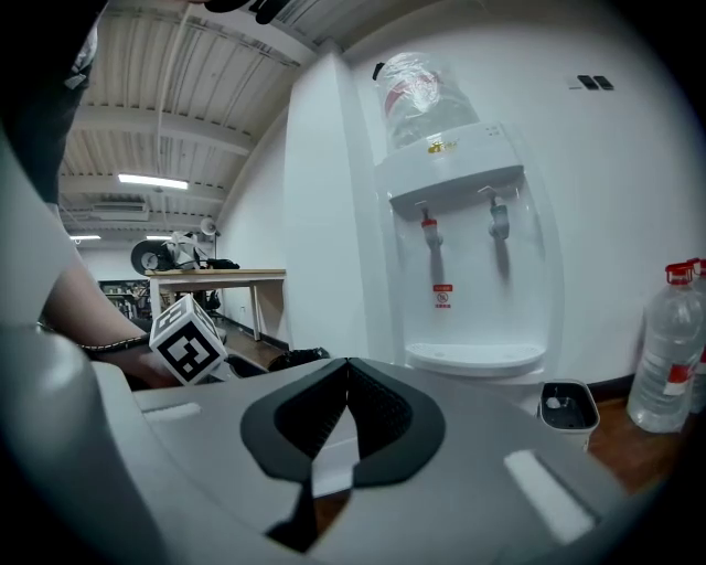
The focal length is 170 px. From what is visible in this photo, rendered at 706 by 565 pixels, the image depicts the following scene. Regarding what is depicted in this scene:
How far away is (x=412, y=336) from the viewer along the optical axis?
0.941ft

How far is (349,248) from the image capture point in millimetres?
598

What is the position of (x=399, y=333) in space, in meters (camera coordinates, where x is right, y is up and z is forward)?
(0.087, -0.101, 0.292)

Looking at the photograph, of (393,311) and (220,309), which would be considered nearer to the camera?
(393,311)

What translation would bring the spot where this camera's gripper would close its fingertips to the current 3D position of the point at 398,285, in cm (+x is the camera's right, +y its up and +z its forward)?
(9.0, 4.2, 18.8)

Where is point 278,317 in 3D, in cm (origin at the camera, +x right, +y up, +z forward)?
(-69.9, -35.9, 146.4)

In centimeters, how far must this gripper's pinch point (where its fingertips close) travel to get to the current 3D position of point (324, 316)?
59.5

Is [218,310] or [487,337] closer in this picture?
[487,337]

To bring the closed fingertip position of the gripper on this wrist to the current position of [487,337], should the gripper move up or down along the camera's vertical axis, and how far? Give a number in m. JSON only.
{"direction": "down", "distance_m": 0.043}

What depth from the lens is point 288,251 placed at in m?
0.856

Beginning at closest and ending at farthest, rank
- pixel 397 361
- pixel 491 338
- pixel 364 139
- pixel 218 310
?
pixel 491 338, pixel 397 361, pixel 364 139, pixel 218 310

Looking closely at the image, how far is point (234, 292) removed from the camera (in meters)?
2.515

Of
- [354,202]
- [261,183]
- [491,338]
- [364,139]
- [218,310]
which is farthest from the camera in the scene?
[218,310]

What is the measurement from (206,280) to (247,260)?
1.254 m

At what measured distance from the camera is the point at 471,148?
0.194 m

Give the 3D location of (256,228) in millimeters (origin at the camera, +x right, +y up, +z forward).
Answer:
(-1120, 584, 1731)

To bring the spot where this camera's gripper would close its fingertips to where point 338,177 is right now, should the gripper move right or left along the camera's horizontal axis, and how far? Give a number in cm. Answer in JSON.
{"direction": "left", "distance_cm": 5.4}

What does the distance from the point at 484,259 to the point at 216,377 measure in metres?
0.422

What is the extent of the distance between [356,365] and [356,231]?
531 millimetres

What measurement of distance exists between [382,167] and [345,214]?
0.322 meters

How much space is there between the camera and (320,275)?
69.5cm

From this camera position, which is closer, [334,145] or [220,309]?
[334,145]

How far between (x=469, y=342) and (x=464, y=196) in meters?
0.249

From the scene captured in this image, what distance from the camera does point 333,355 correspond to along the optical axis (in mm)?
654

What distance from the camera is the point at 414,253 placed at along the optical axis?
0.975ft

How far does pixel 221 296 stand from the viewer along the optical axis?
3406 mm

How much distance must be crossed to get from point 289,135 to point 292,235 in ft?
2.670
